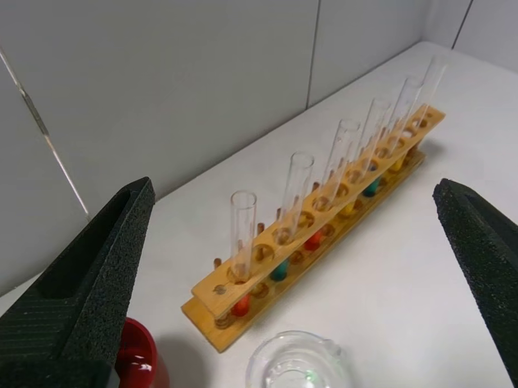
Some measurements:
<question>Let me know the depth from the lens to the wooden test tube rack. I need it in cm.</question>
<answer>30.6</answer>
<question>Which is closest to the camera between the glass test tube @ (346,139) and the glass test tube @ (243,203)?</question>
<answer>glass test tube @ (243,203)</answer>
